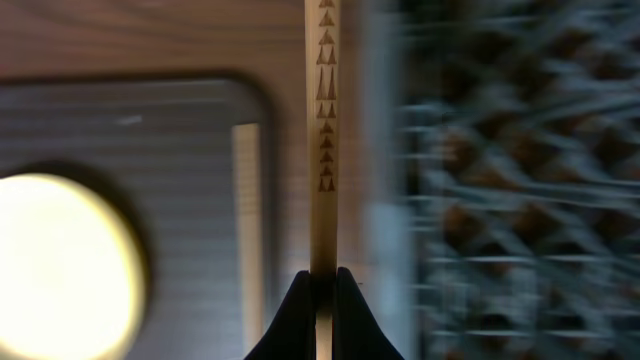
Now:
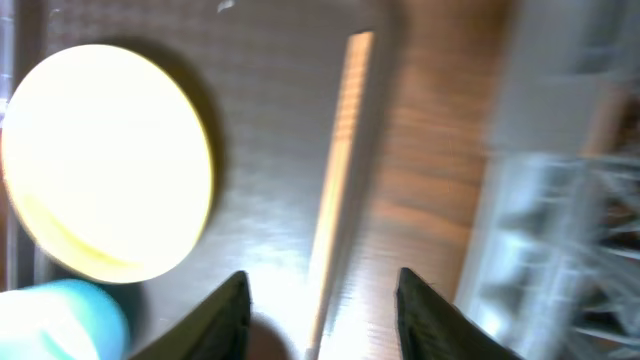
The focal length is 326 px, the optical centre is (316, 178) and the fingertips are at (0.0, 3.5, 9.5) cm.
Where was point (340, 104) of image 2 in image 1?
[238, 184]
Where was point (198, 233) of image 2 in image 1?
[135, 325]
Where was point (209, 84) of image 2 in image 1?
[128, 189]
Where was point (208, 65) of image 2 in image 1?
[124, 173]
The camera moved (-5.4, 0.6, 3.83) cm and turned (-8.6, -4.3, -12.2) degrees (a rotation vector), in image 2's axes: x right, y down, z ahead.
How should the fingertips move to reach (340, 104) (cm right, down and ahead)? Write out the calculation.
In image 1: (238, 184)
Lens distortion: small
With the camera's turn undone = (238, 184) rotated by (8.6, 4.3, 12.2) degrees = (268, 121)
Shift in x = 268 - 340 = -72 px
Pixels from centre = 268 - 316 = -48 px
Depth = (focal length × move right - pixels from centre × move ahead) / shift = (326 × (-5.4) - (-48) × 3.83) / (-72) = (-1760.4 - (-183.84)) / (-72) = -1576.56 / (-72) = 21.9 cm
Right of the camera = (x - centre x) × depth / focal length = (340 - 316) × 21.9 / 326 = 1.6 cm
Down from the camera = (y - centre y) × depth / focal length = (104 - 178) × 21.9 / 326 = -5.0 cm
Offset = (right, down, depth) - fingertips = (1.6, -5.0, 21.9) - (0.0, 3.5, 9.5) = (1.6, -8.5, 12.4) cm
Between the fingers? no
